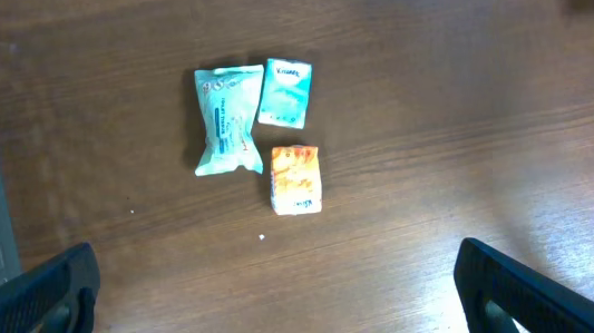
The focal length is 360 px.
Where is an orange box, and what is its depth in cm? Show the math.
Position in the image: (297, 192)
Edges: (296, 146), (296, 214)
Apparent size = 214 - 146 = 68 px
Real size ≈ 7.6 cm
Distance = focal length · real size / apparent size = 360 · 7.6 / 68 = 40.2 cm
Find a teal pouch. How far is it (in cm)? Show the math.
Position in the image: (286, 84)
Edges: (280, 125), (291, 60)
Apparent size = √((291 - 280)² + (125 - 60)²) = 66 px
Real size ≈ 7.6 cm
Distance = focal length · real size / apparent size = 360 · 7.6 / 66 = 41.5 cm
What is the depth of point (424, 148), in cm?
44.4
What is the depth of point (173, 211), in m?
0.419
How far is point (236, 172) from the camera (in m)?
0.427
